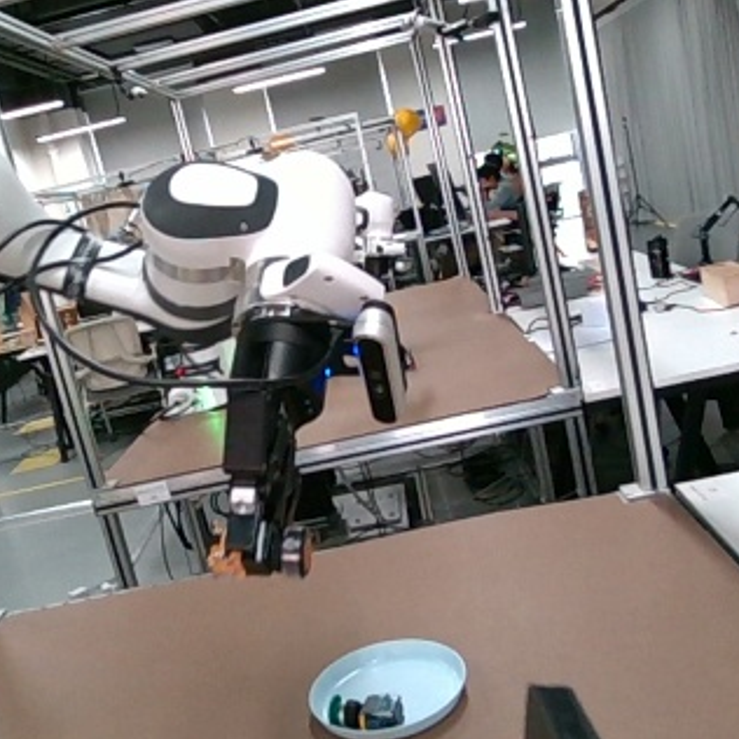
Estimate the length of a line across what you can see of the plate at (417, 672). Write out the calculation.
Physical size: about 18.2 cm
Edge pixels: (309, 707), (465, 676)
Size in the image = sqrt((465 - 309)^2 + (707 - 676)^2) = 159 px
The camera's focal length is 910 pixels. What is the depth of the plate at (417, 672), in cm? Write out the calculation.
Depth = focal length * physical size / size in the image = 910 * 18.2 / 159 = 104.2 cm
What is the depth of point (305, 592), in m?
1.366
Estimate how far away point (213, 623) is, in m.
1.337
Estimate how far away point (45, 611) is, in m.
1.520
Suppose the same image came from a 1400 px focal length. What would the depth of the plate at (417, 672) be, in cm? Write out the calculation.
Depth = focal length * physical size / size in the image = 1400 * 18.2 / 159 = 160.3 cm
